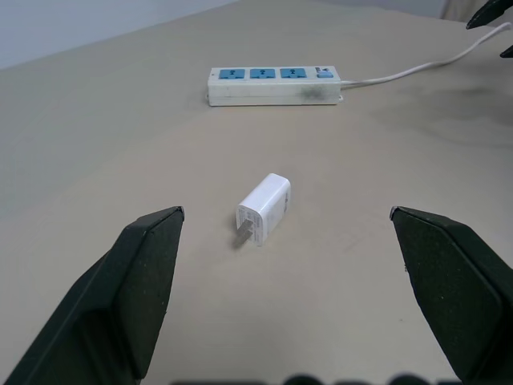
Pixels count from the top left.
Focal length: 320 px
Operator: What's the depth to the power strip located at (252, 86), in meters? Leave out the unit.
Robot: 0.396
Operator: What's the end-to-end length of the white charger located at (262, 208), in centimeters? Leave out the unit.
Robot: 6.5
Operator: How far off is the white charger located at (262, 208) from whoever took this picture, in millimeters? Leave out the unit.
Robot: 224
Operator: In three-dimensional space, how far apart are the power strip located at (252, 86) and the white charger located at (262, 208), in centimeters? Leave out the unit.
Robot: 22.5
